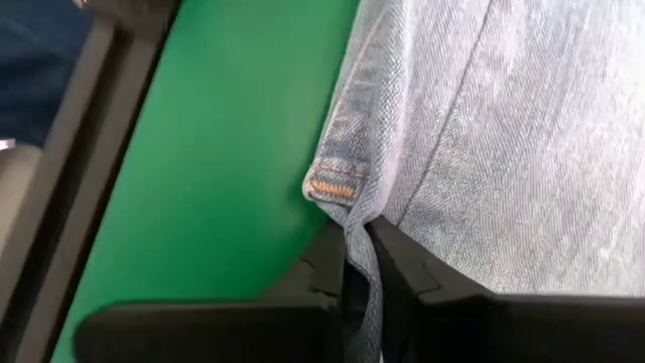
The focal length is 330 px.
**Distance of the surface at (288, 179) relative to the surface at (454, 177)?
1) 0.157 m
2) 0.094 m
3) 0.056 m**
3

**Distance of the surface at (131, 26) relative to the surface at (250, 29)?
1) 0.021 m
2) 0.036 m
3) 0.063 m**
2

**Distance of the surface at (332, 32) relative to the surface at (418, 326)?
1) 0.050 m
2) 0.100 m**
2

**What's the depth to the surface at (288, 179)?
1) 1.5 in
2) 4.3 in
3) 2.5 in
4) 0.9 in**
2

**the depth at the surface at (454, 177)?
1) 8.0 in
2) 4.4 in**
2

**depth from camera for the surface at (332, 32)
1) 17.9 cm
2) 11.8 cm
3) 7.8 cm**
2

